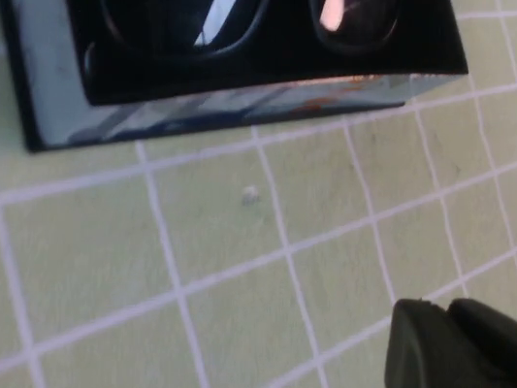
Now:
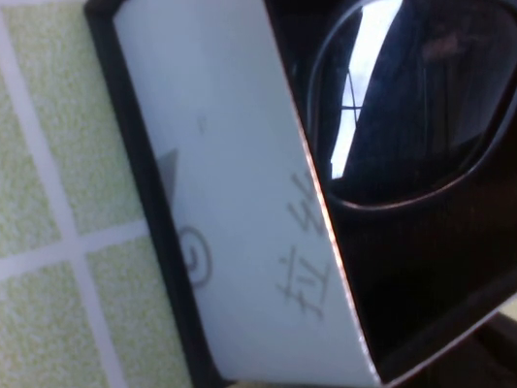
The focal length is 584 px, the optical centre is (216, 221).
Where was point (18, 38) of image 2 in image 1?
out of view
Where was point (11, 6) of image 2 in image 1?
out of view
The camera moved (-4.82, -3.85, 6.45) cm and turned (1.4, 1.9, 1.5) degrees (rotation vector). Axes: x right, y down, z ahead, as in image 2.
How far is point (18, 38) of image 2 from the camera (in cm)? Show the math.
Match in image 1: out of view, so can't triangulate
Depth by eye ~ 9.1 cm
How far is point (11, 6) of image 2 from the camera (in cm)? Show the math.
Match in image 1: out of view, so can't triangulate
Depth by eye ~ 9.1 cm
